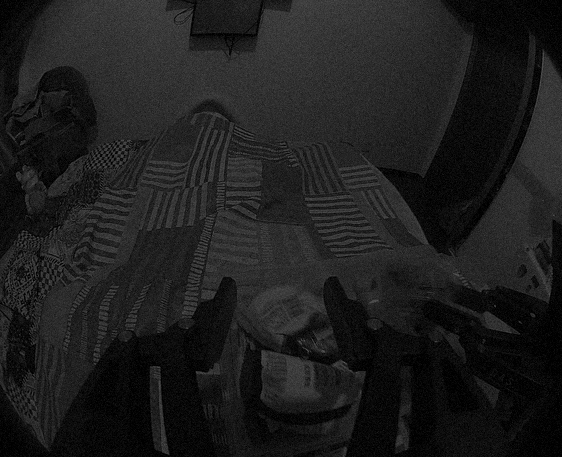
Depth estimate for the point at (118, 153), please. 63.2 cm.
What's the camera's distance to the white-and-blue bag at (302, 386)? 10.1 cm.
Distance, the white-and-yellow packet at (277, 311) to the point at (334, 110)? 157.1 cm.
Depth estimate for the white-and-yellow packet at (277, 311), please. 15.0 cm.
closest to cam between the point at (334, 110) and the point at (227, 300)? The point at (227, 300).
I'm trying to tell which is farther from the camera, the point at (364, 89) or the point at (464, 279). The point at (364, 89).
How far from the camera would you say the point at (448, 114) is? 140.9 cm.
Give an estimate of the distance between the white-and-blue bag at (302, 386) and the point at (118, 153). 92.9 cm.
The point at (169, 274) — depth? 24.0 cm.
